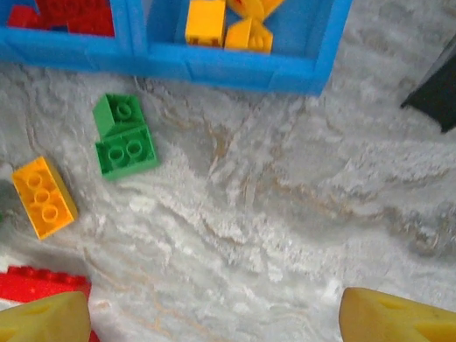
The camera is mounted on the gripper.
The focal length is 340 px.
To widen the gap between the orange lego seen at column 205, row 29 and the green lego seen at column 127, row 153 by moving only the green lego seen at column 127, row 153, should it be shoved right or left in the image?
left

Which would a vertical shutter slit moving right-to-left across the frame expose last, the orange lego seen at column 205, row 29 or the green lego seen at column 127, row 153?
the green lego

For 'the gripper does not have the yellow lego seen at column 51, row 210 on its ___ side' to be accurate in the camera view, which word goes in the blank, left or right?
right

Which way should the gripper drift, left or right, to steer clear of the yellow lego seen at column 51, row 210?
right

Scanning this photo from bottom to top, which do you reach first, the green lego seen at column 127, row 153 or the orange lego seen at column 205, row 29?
the green lego

